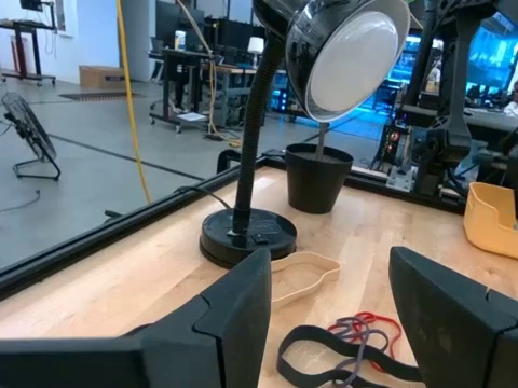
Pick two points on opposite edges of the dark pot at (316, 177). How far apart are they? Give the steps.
Real size ≈ 9.2 cm
Edge pixels: (288, 175), (342, 183)
Size in pixels = √((342 − 288)² + (183 − 175)²) = 55 px
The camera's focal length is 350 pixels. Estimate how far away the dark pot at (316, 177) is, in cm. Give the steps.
Depth = focal length × real size / size in pixels = 350 × 9.2 / 55 = 58.5 cm
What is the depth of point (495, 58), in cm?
328.2
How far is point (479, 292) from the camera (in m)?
0.073
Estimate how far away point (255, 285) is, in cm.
8.1
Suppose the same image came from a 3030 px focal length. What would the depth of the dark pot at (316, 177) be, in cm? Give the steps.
Depth = focal length × real size / size in pixels = 3030 × 9.2 / 55 = 506.8 cm
